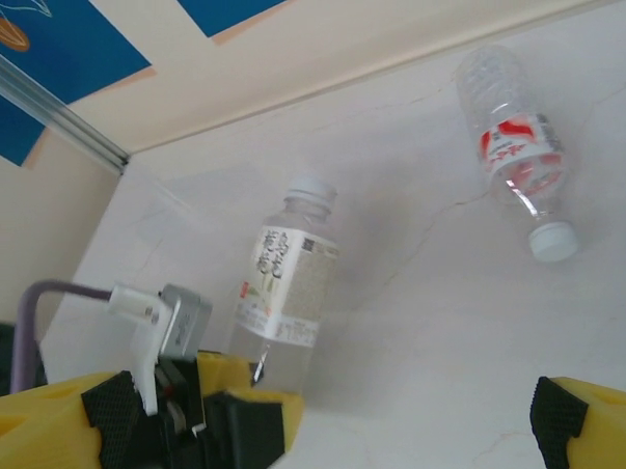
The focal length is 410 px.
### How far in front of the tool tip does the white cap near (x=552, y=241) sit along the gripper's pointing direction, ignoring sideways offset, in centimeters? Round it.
~20 centimeters.

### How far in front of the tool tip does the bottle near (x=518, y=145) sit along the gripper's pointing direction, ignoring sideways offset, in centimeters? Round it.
~26 centimeters.

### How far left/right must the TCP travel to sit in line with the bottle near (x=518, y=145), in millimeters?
Right by 149 millimeters.

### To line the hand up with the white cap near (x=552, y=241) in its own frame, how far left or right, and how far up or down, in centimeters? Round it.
Right by 16 centimeters, down by 6 centimeters.

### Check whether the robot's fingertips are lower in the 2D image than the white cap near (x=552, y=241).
Yes.

